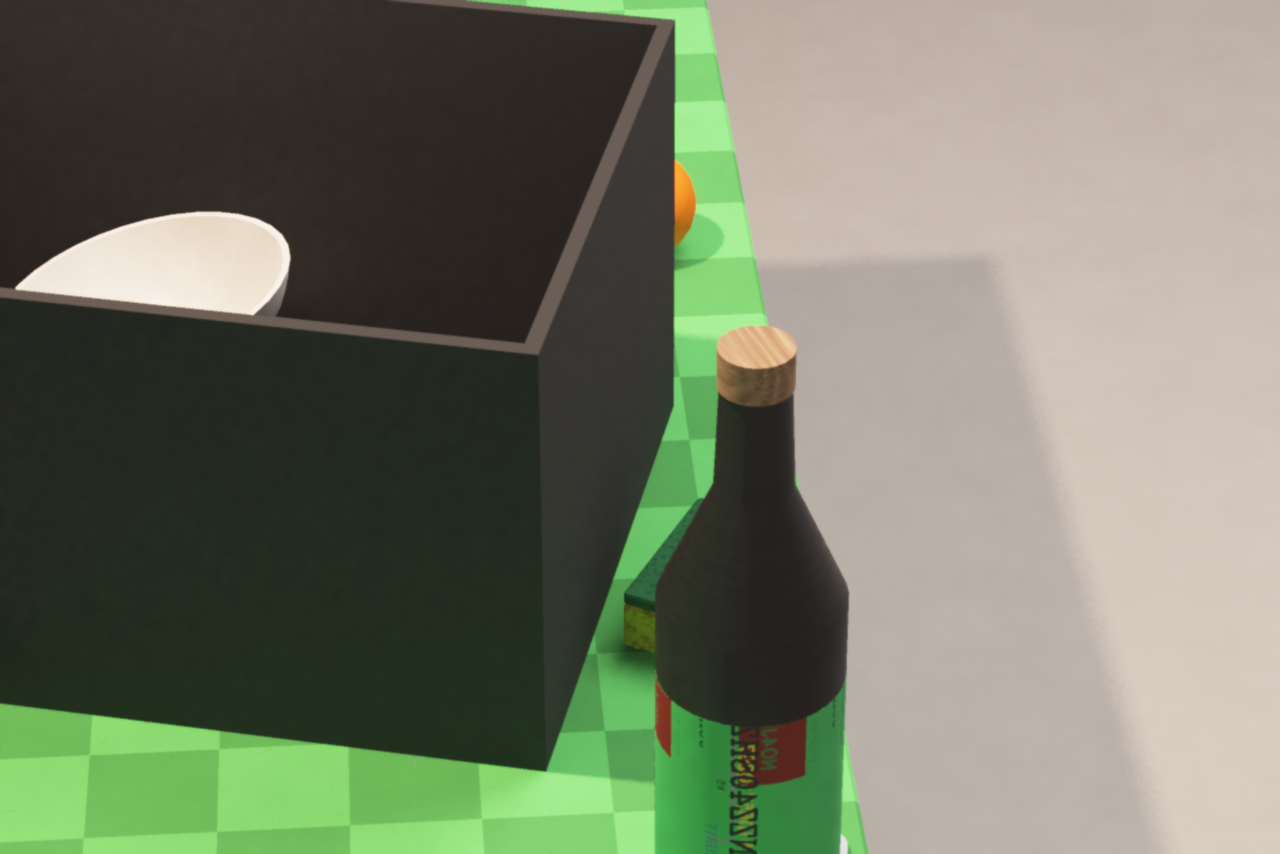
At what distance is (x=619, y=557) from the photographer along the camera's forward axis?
6.072 feet

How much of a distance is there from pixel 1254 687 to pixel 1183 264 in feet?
1.986

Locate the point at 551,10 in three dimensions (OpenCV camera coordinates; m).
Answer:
(-0.042, -0.199, 1.850)

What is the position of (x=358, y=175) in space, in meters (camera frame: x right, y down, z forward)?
(-0.139, -0.124, 1.917)

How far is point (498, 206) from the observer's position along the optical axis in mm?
1911

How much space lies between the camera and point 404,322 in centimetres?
196.0

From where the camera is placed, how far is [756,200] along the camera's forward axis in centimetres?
349.0

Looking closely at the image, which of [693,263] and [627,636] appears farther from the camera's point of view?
[693,263]

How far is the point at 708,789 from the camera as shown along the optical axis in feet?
5.011

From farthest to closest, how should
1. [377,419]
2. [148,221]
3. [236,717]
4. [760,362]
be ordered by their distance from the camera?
[148,221] > [236,717] > [377,419] > [760,362]

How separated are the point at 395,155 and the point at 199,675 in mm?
311

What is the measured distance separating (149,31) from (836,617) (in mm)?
572

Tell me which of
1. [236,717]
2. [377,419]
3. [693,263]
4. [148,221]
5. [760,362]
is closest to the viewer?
[760,362]

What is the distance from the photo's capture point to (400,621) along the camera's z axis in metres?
1.689

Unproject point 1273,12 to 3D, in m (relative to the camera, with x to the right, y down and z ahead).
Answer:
(0.619, -0.405, 3.789)

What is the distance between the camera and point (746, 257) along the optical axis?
6.838ft

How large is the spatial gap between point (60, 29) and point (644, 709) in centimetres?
45.6

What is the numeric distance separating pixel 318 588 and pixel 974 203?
187.0 cm

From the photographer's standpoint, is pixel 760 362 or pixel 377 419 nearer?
pixel 760 362

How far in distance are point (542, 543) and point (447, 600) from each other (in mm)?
55

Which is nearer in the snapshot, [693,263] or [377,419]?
[377,419]

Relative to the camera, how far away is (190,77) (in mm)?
1905

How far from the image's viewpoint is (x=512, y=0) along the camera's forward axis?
2331 millimetres
